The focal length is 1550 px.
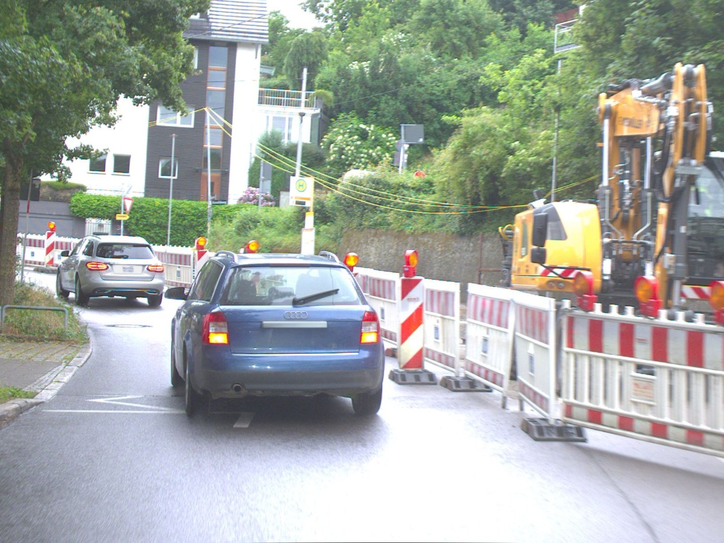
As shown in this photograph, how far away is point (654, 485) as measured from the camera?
10.9 meters

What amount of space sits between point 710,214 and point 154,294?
15.1m

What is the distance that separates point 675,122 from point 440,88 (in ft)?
191

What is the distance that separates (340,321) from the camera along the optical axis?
1246cm

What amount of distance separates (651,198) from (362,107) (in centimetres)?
5749

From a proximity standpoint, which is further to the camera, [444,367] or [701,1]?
[701,1]

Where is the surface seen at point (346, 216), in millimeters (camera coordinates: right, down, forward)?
(-526, -1827, 51582)

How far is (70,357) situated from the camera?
1903 cm

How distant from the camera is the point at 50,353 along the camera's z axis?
63.0 feet

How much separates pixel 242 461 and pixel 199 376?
264cm

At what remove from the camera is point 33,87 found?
13238 millimetres

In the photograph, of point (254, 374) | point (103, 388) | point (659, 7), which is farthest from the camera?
point (659, 7)

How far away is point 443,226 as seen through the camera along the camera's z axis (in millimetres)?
44352

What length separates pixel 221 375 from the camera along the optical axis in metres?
12.5

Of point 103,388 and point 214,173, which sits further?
point 214,173

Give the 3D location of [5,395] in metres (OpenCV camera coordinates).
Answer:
(-3.33, 1.15, 14.50)

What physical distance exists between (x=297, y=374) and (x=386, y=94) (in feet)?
210

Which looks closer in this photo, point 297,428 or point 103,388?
point 297,428

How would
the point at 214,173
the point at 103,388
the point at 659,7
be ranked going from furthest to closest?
the point at 214,173 → the point at 659,7 → the point at 103,388

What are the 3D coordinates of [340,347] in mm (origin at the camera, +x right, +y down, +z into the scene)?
(-172, 606, 12413)

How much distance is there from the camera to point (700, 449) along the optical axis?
10819 mm

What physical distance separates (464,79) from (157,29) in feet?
173

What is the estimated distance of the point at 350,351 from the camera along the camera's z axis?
1246cm
